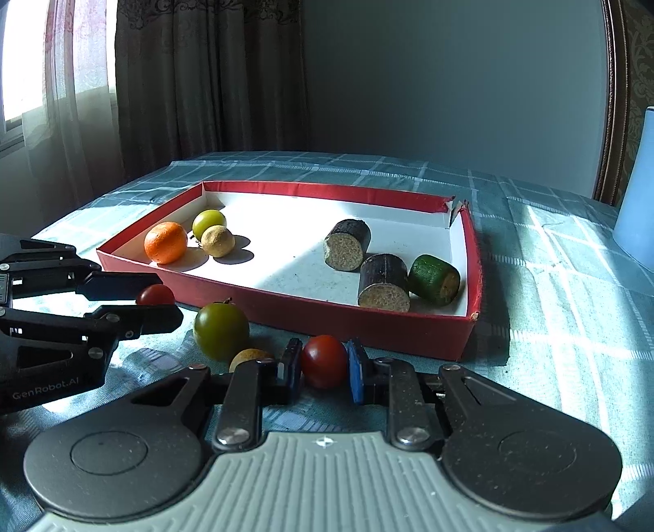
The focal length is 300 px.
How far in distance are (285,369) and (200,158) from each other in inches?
29.61

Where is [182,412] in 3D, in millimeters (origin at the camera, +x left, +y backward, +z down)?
(33, -61, 33)

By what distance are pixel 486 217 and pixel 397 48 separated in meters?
0.968

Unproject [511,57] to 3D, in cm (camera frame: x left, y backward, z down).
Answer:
(-62.2, -67.7, -71.9)

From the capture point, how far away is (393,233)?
1.000 feet

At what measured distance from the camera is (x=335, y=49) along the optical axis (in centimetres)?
104.8

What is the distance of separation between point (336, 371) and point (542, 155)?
42.21 inches

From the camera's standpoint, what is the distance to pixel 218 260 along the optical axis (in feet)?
0.889

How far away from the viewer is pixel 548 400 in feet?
0.435

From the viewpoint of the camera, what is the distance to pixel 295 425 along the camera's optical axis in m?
0.138

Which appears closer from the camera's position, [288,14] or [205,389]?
[205,389]

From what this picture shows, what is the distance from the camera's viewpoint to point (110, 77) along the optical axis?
2.030 feet

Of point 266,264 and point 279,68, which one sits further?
point 279,68

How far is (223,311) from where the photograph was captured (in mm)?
171

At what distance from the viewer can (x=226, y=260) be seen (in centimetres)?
27.1

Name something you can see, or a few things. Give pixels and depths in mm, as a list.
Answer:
- tan round fruit (218,242): 261 mm
- large green tomato (221,332): 165 mm
- shallow red box (327,317): 173 mm
- teal checked tablecloth (552,254): 267 mm
- small green fruit (209,221): 280 mm

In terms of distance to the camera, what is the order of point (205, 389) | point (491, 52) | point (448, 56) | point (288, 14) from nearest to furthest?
point (205, 389)
point (491, 52)
point (448, 56)
point (288, 14)

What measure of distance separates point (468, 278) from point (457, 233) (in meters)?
0.090
